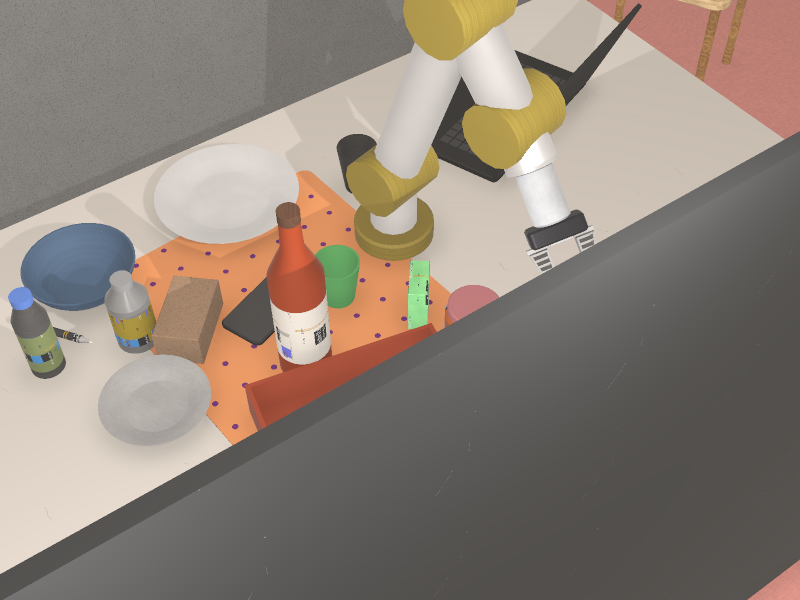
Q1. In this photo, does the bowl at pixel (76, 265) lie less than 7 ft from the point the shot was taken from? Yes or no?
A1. Yes

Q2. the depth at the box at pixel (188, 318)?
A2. Roughly 5.1 ft

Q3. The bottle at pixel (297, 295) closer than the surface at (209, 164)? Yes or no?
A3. Yes

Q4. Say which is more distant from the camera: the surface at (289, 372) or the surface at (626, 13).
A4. The surface at (626, 13)

